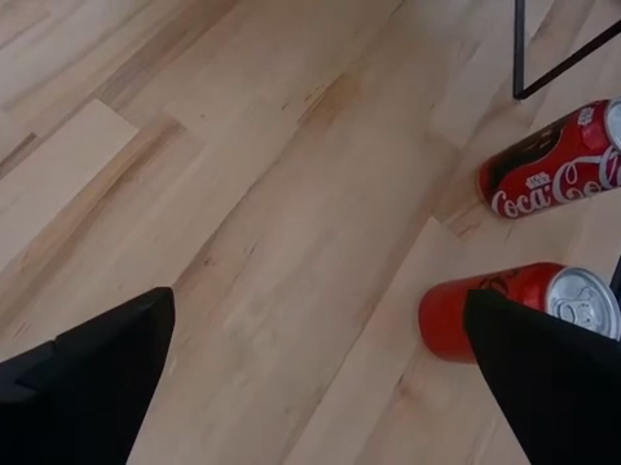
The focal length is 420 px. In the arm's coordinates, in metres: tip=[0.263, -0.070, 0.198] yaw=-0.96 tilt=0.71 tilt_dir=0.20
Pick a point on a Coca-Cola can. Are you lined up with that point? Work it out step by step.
Coca-Cola can: pixel (590, 154)
Where the gripper would land, going straight down: (208, 343)
Error right in the image ~ 0.239 m
Error up in the image ~ 0.123 m
Image right, in the arm's axes = (cos(yaw), sin(yaw)) = (cos(-0.96), sin(-0.96)) = (0.574, -0.819)
Image up, in the arm's axes = (-sin(yaw), cos(yaw)) = (0.819, 0.574)
Move = error right * image right + error up * image up = 0.239 * (0.574, -0.819) + 0.123 * (0.819, 0.574) = (0.238, -0.125) m
Target = tip + move = (0.263, -0.070) + (0.238, -0.125) = (0.501, -0.195) m
Length of the move = sqrt(0.238**2 + (-0.125)**2) = 0.269 m
Lined up (within 0.02 m)? 0.269 >= 0.02, so no
